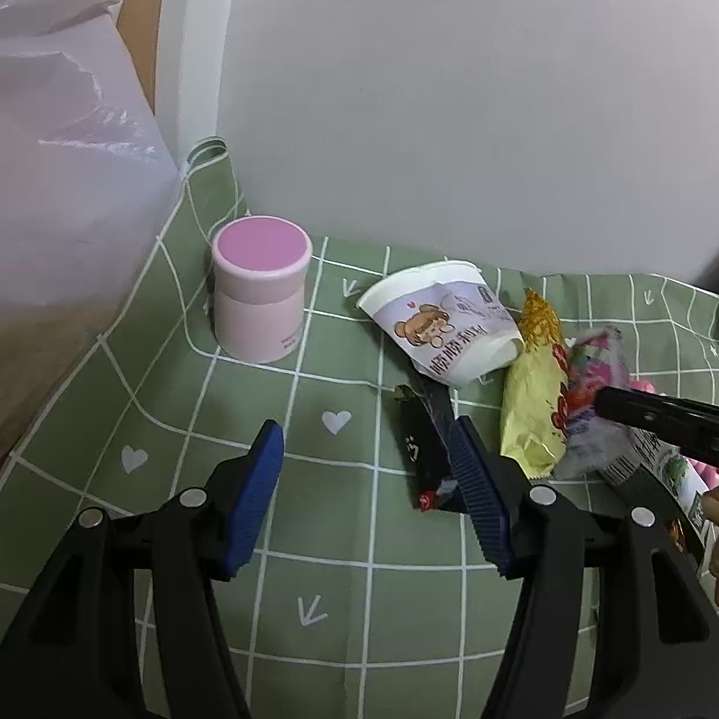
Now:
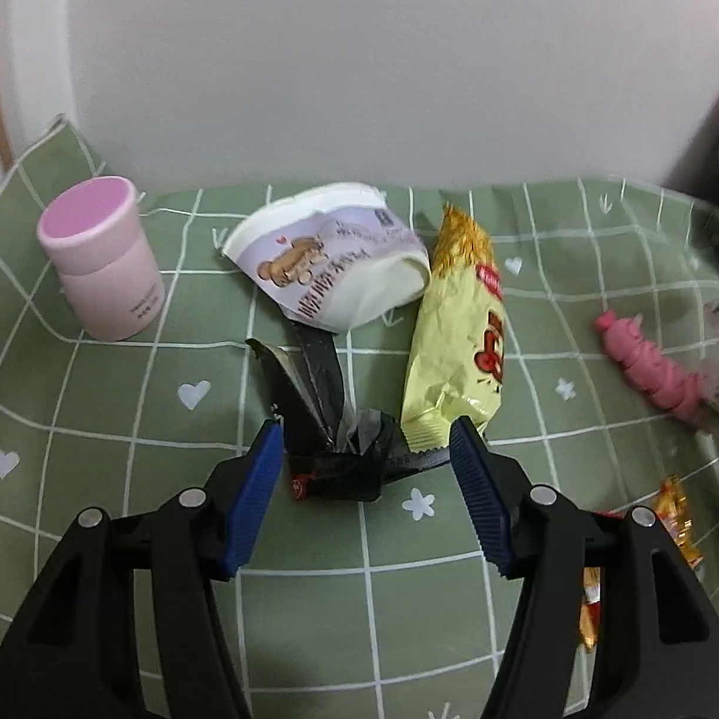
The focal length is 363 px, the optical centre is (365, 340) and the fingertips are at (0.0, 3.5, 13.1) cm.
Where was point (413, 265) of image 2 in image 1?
[515, 343]
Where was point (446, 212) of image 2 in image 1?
[528, 295]
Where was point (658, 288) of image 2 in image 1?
[681, 373]
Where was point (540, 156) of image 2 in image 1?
[605, 251]
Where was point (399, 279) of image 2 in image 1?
[503, 352]
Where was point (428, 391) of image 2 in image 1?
[518, 438]
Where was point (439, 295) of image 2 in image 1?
[526, 366]
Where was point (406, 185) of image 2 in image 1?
[496, 266]
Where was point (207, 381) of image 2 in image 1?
[347, 412]
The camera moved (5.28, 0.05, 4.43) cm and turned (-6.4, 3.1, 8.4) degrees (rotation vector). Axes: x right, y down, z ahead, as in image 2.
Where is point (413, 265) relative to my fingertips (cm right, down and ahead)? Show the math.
In image 1: (515, 343)
Lens distortion: too large to triangulate
Depth by eye ~ 16.4 cm
Right of the camera = (x - centre x) * depth / focal length = (413 - 365) * 16.4 / 363 = 2.2 cm
Down from the camera = (y - centre y) * depth / focal length = (265 - 340) * 16.4 / 363 = -3.4 cm
Offset = (right, down, depth) - fingertips = (2.2, -3.4, 16.4) - (0.0, 3.5, 13.1) = (2.2, -6.9, 3.3) cm
If I closed now, would that point be between the fingertips? no
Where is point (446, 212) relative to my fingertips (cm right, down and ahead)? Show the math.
In image 1: (528, 295)
Lens distortion: too large to triangulate
Depth by eye ~ 21.5 cm
Right of the camera ~ 5.1 cm
Down from the camera ~ -8.0 cm
Offset = (right, down, depth) - fingertips = (5.1, -8.0, 21.5) - (0.0, 3.5, 13.1) = (5.1, -11.5, 8.4) cm
If I closed now, would that point be between the fingertips? no
